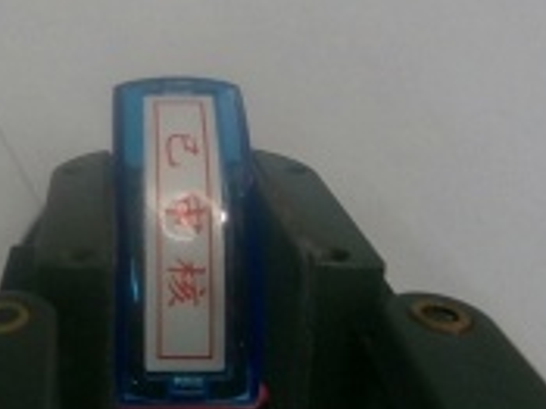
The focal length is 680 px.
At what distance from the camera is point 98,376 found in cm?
7.6

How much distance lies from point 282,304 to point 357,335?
0.033ft

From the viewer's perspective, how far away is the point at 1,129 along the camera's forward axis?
16.4 centimetres

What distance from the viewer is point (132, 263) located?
0.091m

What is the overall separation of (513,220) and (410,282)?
3.2 cm

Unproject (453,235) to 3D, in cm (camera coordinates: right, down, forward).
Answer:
(4.2, 0.7, 17.8)

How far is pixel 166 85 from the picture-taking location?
106 mm

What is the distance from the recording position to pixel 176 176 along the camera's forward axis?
0.308 feet

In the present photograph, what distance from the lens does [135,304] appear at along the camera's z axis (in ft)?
0.296

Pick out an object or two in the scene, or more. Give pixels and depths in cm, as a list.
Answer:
- blue stamp (185, 251): 9.2 cm

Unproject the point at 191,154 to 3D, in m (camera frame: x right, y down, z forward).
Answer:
(-0.012, -0.007, 0.096)

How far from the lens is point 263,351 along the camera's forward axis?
9.2 centimetres

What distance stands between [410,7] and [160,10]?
2.74 inches

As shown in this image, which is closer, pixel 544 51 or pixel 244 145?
pixel 244 145

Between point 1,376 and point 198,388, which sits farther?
point 198,388

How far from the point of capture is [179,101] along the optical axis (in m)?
0.102

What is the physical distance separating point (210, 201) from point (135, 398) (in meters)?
0.028

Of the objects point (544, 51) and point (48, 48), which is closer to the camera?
point (48, 48)
